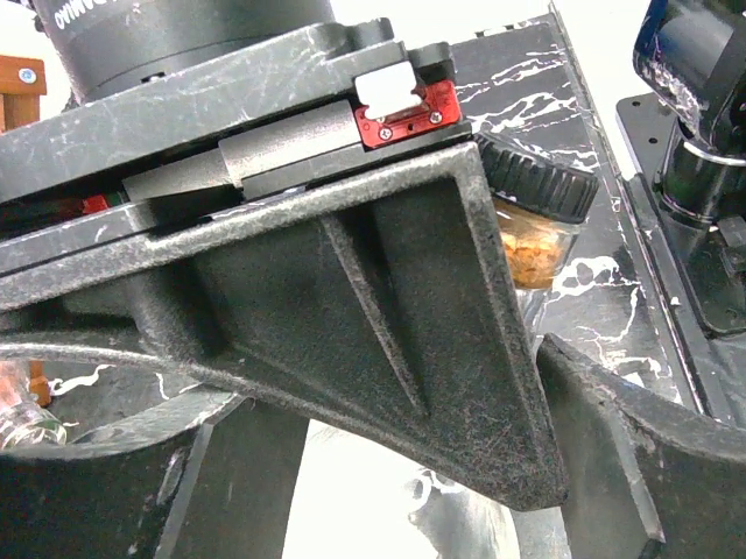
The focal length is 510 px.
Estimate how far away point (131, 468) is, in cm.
6.3
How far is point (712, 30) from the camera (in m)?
0.216
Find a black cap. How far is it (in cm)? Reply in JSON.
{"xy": [549, 189], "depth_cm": 9.9}
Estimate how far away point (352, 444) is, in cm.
29.2
